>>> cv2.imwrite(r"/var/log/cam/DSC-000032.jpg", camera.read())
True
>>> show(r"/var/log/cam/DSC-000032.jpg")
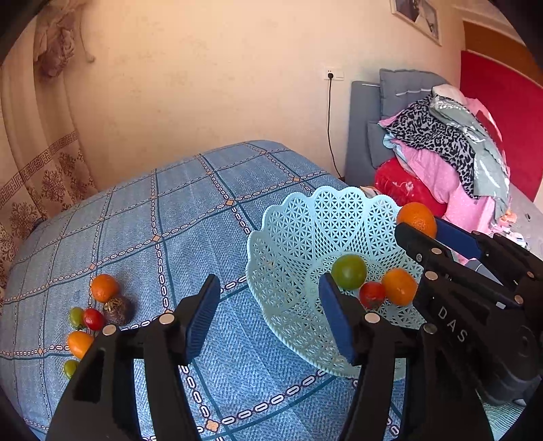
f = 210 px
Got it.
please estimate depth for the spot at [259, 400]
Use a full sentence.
The camera sees the spot at [259, 400] at a depth of 0.130 meters.
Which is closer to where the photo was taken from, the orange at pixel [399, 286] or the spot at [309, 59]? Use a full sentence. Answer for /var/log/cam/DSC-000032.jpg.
Of the spot at [309, 59] and the orange at pixel [399, 286], the one nearer the lens is the orange at pixel [399, 286].
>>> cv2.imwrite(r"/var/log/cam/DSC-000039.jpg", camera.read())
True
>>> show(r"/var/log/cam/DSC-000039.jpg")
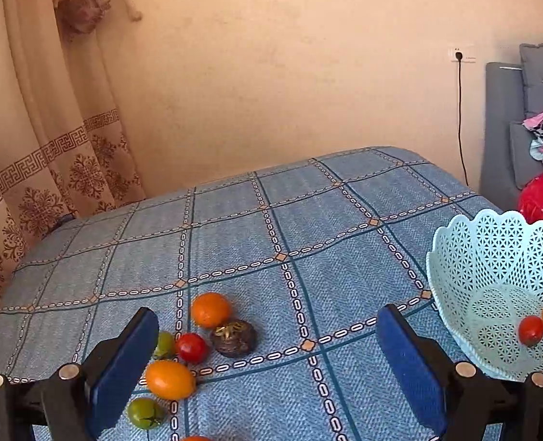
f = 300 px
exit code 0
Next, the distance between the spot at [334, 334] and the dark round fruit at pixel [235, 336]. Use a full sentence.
In the real scene, the spot at [334, 334] and the dark round fruit at pixel [235, 336] are separated by 0.089 meters, point to point.
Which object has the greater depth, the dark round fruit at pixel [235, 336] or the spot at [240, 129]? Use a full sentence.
Of the dark round fruit at pixel [235, 336] and the spot at [240, 129], the one sitting further away is the spot at [240, 129].
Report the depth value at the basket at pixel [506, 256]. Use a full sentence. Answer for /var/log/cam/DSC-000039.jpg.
The distance from the camera to the basket at pixel [506, 256] is 0.245 meters.
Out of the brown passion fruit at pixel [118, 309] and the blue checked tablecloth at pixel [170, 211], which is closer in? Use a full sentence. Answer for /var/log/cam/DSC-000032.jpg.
The brown passion fruit at pixel [118, 309] and the blue checked tablecloth at pixel [170, 211] differ in depth, and the closer of them is the brown passion fruit.
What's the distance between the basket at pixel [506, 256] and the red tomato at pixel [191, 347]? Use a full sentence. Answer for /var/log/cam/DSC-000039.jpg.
Measured point to point, the basket at pixel [506, 256] and the red tomato at pixel [191, 347] are 0.336 meters apart.
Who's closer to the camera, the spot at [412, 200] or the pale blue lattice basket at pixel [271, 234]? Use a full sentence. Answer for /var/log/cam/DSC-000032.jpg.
Of the spot at [412, 200] and the pale blue lattice basket at pixel [271, 234], the camera is closer to the pale blue lattice basket at pixel [271, 234].
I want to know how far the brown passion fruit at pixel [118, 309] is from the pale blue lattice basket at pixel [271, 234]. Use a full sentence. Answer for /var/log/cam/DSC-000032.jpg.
A string stretched from the brown passion fruit at pixel [118, 309] to the pale blue lattice basket at pixel [271, 234] would measure 0.195 meters.
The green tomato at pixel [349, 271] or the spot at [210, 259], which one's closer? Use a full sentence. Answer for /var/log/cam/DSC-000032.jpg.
The nearer to the camera, of the spot at [210, 259] and the green tomato at pixel [349, 271], is the green tomato at pixel [349, 271].
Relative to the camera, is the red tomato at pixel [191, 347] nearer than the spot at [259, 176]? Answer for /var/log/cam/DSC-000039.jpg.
yes
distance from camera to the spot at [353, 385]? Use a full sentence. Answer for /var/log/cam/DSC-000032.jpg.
The spot at [353, 385] lies at roughly 0.128 meters from the camera.
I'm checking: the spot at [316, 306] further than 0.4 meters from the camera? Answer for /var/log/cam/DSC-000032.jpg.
no
